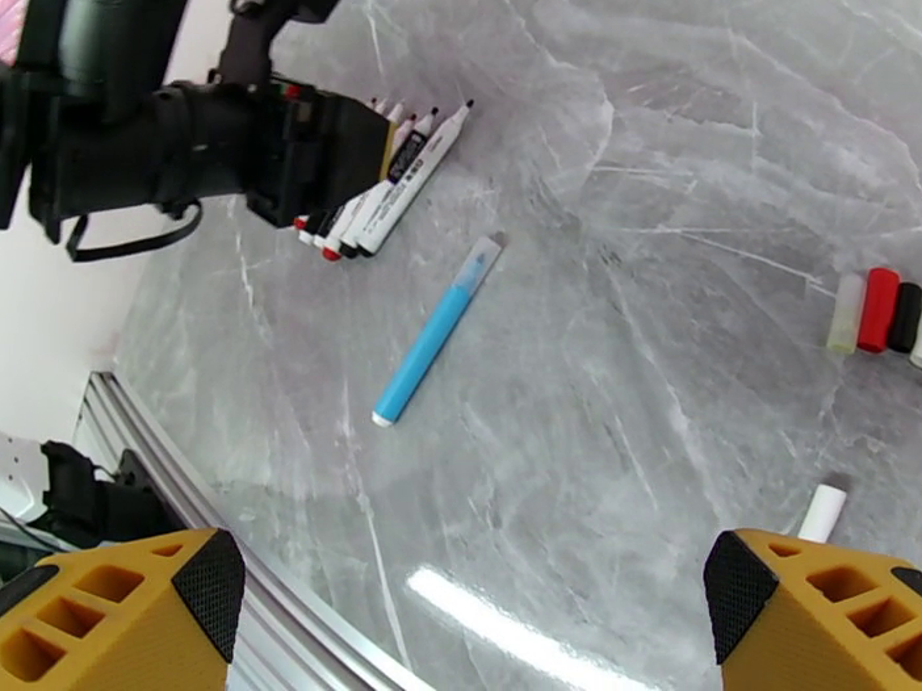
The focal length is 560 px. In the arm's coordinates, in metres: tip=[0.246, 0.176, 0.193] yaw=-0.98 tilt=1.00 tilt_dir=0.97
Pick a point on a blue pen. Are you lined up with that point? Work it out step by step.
Blue pen: at (438, 334)
Spot straight below the gripper: (672, 532)
Offset right in the image: about -0.128 m
Offset up in the image: about 0.125 m
Image right, in the arm's axes = (cos(yaw), sin(yaw)) = (cos(-0.98), sin(-0.98)) = (0.557, -0.830)
Image up, in the arm's axes = (-sin(yaw), cos(yaw)) = (0.830, 0.557)
Move = offset right * image right + offset up * image up = -0.128 * (0.557, -0.830) + 0.125 * (0.830, 0.557) = (0.032, 0.176) m
Target = tip + move = (0.246, 0.176) + (0.032, 0.176) = (0.278, 0.352) m
Length of the move = sqrt(0.032^2 + 0.176^2) = 0.179 m
Lined up (within 0.02 m)? 0.179 >= 0.02, so no
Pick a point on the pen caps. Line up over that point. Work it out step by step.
Pen caps: at (910, 327)
Spot straight below the gripper: (672, 532)
Offset right in the image: about 0.134 m
Offset up in the image: about 0.071 m
Image right, in the arm's axes = (cos(yaw), sin(yaw)) = (cos(-0.98), sin(-0.98)) = (0.557, -0.830)
Image up, in the arm's axes = (-sin(yaw), cos(yaw)) = (0.830, 0.557)
Move = offset right * image right + offset up * image up = 0.134 * (0.557, -0.830) + 0.071 * (0.830, 0.557) = (0.134, -0.072) m
Target = tip + move = (0.246, 0.176) + (0.134, -0.072) = (0.380, 0.104) m
Length of the move = sqrt(0.134^2 + (-0.072)^2) = 0.152 m
Already lined up (within 0.02 m)? 0.152 >= 0.02, so no
